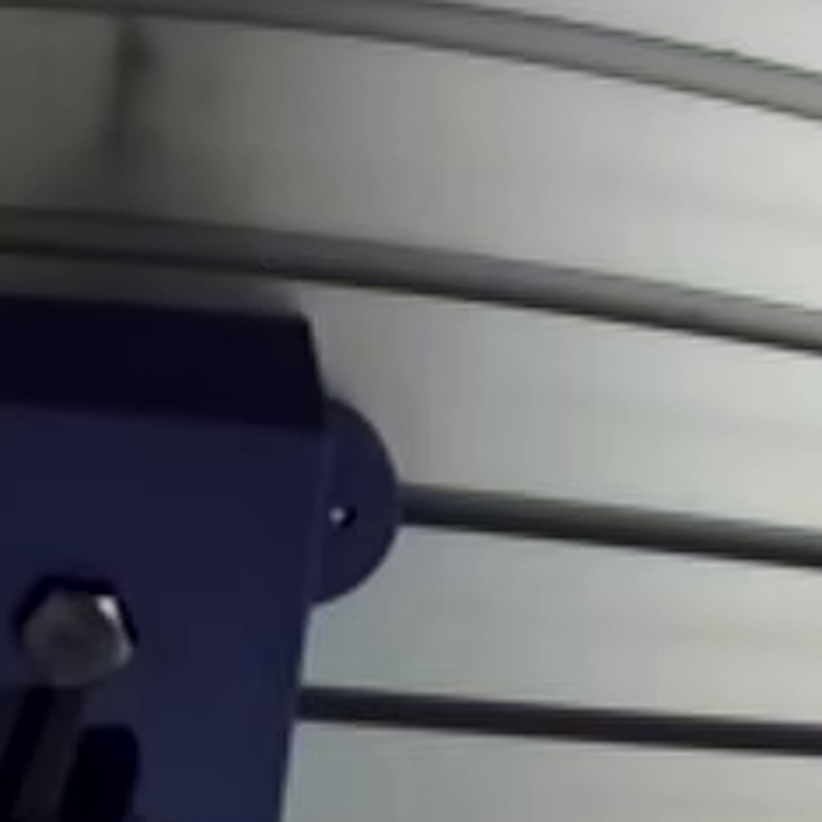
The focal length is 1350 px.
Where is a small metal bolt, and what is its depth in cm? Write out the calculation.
Location: (75, 624)
Opposite edges: (22, 636), (131, 636)
Size in pixels = 131 − 22 = 109 px
True size ≈ 1.7 cm
Distance from the camera = focal length × true size / size in pixels = 1350 × 1.7 / 109 = 21.1 cm
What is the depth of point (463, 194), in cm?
25.3
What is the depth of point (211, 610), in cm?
21.4
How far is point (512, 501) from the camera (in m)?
0.291
